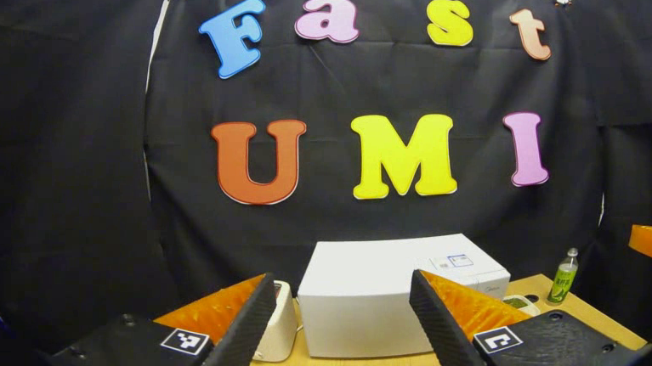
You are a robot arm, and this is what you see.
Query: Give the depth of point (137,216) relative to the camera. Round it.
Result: around 69 centimetres
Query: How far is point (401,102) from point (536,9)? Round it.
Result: around 84 centimetres
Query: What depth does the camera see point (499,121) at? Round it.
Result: around 74 centimetres
